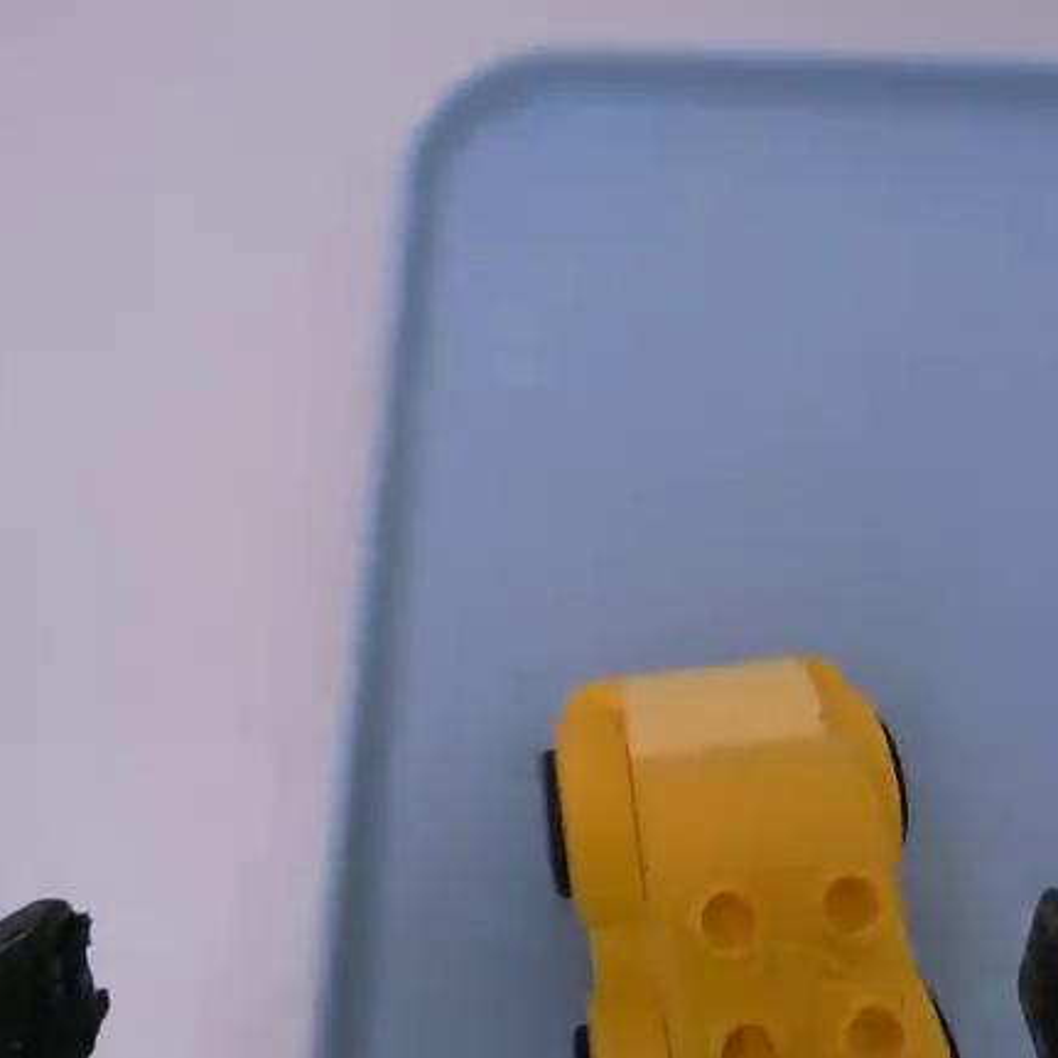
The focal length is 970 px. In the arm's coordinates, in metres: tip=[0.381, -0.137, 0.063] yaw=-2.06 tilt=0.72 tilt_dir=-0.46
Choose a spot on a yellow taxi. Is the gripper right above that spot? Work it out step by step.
Yellow taxi: at (757, 909)
Where the gripper would land: (568, 916)
Error right in the image ≈ 0.026 m
Error up in the image ≈ 0.002 m
Image right, in the arm's axes = (cos(yaw), sin(yaw)) = (cos(-2.06), sin(-2.06)) = (-0.470, -0.883)
Image up, in the arm's axes = (-sin(yaw), cos(yaw)) = (0.883, -0.470)
Move = error right × image right + error up × image up = 0.026 × (-0.470, -0.883) + 0.002 × (0.883, -0.470) = (-0.010, -0.024) m
Goal = tip + move = (0.381, -0.137) + (-0.010, -0.024) = (0.371, -0.161) m
Length of the move = √((-0.010)² + (-0.024)²) = 0.026 m
Lined up (within 0.02 m)? 0.026 ≥ 0.02, so no
